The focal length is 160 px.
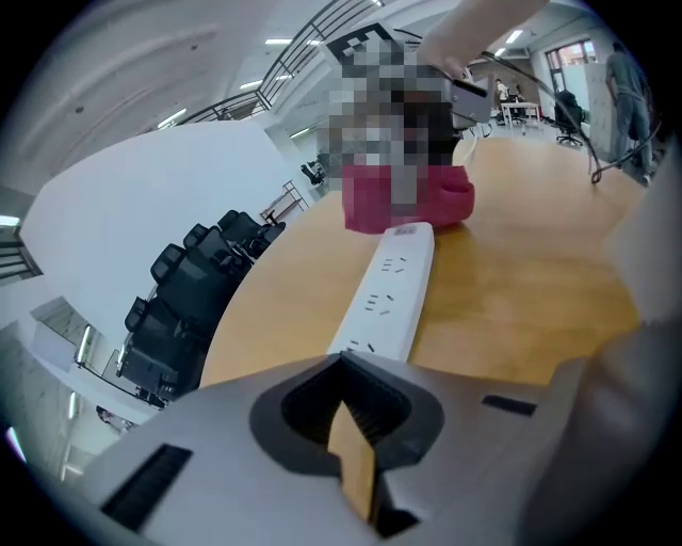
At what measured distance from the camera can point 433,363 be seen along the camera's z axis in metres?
0.10

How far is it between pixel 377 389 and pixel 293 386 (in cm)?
4.0

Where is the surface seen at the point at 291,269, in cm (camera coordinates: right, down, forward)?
(-10.0, -1.0, 31.8)

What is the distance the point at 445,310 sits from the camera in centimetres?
12.0

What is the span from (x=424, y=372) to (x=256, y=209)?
8.189ft

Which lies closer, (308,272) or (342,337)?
(342,337)

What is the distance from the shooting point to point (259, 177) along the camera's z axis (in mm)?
2012

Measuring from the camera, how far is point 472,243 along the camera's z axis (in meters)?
0.14

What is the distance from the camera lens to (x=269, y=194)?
84.18 inches

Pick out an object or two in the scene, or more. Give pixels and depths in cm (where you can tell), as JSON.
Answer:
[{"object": "red cloth", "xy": [453, 204], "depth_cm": 15.2}, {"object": "power strip", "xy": [394, 289]}]

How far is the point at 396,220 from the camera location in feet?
0.61

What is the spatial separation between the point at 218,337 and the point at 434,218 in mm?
474

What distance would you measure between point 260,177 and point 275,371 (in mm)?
2705

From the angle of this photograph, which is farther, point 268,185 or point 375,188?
point 268,185

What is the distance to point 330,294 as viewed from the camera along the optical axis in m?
0.21

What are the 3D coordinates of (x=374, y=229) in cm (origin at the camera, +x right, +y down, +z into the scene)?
(4.4, -5.7, 20.1)

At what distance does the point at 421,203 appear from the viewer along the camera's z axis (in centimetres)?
16.5

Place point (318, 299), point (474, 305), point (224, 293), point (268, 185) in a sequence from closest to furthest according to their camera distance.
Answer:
point (474, 305)
point (318, 299)
point (224, 293)
point (268, 185)
